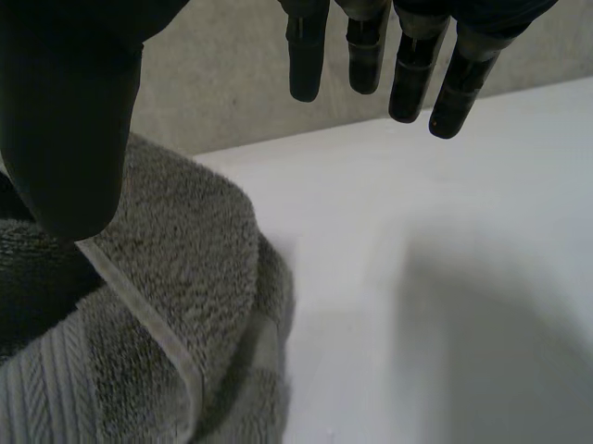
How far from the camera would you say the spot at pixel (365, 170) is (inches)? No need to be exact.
21 in
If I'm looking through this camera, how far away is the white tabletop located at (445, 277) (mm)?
346 mm
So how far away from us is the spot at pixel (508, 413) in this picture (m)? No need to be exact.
0.24 m
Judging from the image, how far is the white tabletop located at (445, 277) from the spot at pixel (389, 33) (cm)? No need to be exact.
47 cm
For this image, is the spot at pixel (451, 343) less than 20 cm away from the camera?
No
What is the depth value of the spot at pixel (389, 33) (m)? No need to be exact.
0.62 m
